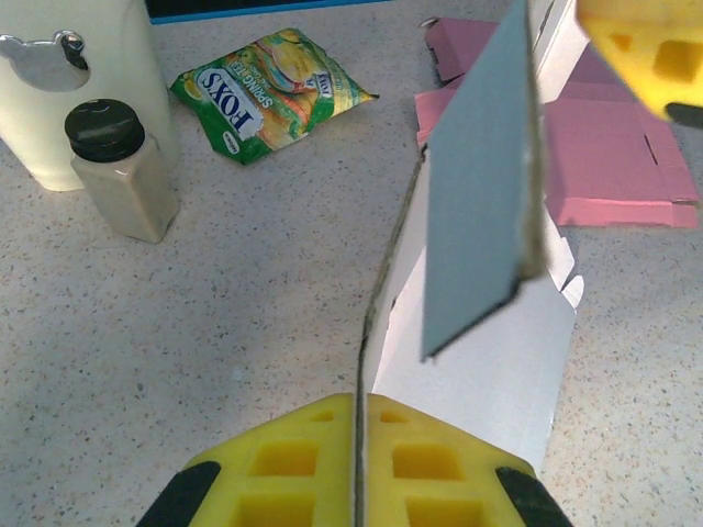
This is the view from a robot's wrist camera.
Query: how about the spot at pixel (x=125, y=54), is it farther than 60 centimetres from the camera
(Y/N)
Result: N
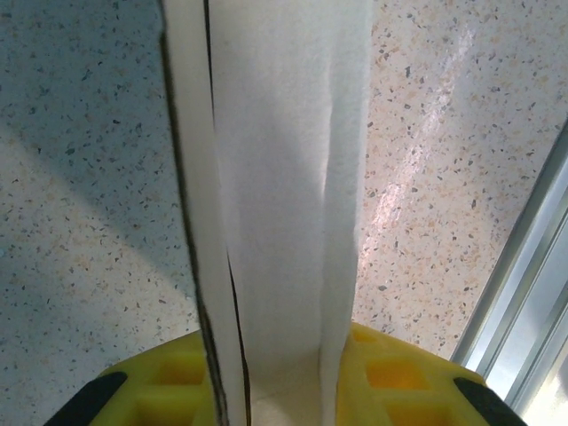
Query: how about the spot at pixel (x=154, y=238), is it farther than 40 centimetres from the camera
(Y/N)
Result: N
